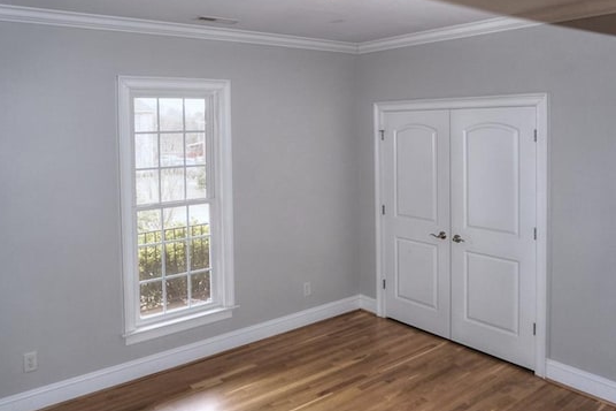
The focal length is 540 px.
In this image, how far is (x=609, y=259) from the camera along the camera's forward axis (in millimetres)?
3691

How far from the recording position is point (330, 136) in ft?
17.2

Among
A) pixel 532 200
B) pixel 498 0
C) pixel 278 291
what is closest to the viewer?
pixel 498 0

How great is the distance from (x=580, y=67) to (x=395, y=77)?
1.66 m

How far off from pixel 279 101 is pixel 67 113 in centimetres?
184

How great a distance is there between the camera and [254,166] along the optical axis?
4.69m

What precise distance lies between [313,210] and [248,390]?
1882mm

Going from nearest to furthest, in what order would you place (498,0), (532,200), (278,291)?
1. (498,0)
2. (532,200)
3. (278,291)

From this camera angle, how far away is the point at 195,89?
14.1ft

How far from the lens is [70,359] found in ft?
12.4

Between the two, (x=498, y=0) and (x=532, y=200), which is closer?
(x=498, y=0)

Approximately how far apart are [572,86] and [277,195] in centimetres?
246

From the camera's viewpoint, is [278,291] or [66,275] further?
[278,291]

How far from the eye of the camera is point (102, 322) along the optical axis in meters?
3.91

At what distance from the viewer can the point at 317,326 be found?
5.18 metres

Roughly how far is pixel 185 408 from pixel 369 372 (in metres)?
1.43

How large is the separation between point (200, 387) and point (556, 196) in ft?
9.60

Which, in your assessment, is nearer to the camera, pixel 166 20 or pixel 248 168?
pixel 166 20

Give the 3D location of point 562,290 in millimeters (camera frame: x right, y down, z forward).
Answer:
(1827, 612, 3960)

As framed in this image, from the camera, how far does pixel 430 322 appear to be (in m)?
4.98

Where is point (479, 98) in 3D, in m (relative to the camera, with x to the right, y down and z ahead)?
(1.37, -0.85, 4.39)

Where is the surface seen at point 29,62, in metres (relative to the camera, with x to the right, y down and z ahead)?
(-1.82, -0.93, 3.48)

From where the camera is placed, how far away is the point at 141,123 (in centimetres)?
408
